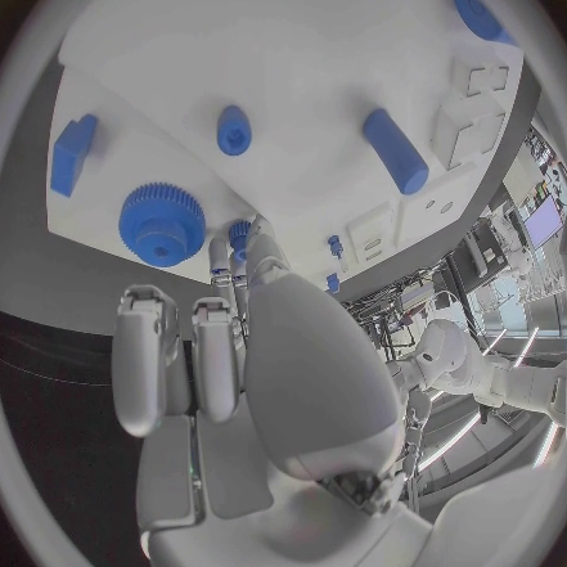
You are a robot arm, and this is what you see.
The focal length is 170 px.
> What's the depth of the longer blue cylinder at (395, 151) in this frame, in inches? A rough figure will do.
approximately 2 in
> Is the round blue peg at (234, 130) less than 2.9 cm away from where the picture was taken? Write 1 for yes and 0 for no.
0
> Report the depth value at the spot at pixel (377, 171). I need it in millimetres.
approximately 110 mm
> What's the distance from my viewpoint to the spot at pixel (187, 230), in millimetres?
approximately 106 mm
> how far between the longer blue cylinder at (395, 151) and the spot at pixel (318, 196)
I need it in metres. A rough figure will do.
approximately 0.06 m
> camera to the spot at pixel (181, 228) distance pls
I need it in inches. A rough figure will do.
approximately 4 in
